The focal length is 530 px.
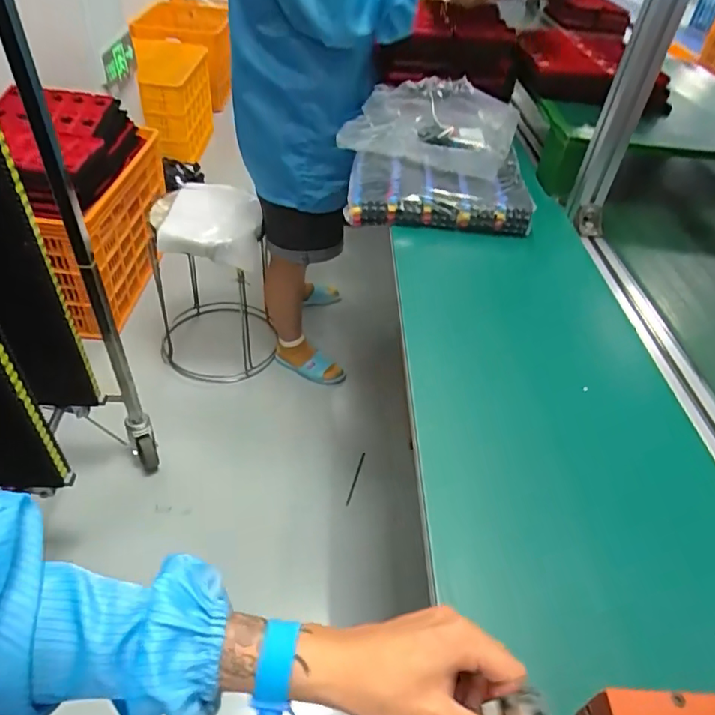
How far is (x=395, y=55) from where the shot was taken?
42.52 inches

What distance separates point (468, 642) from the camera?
1.053 ft

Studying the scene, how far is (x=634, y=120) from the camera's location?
817 millimetres

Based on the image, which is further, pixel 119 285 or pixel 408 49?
pixel 119 285

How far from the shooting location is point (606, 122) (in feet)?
2.679

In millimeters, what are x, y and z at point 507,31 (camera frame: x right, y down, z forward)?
(335, -729, 1197)

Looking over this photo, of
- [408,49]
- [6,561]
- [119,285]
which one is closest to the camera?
[6,561]

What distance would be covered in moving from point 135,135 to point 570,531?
1787 mm

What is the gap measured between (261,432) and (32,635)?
1.123m

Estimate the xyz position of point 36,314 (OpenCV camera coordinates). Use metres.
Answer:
(-0.607, -0.081, 1.011)

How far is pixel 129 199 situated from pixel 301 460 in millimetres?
902

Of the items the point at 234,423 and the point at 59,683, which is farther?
the point at 234,423

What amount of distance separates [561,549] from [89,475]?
1029 mm

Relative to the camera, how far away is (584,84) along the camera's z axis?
4.054ft

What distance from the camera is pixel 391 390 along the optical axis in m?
1.815

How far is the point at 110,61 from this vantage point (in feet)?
6.548

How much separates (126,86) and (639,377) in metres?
2.076

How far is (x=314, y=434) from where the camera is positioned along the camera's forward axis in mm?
1451

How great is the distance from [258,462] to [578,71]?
46.02 inches

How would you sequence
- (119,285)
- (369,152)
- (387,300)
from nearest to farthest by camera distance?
(369,152), (119,285), (387,300)

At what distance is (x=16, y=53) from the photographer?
2.501 ft

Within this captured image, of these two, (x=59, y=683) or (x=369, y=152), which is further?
(x=369, y=152)

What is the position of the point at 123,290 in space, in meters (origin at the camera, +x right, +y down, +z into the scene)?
(-0.734, -0.210, 1.676)
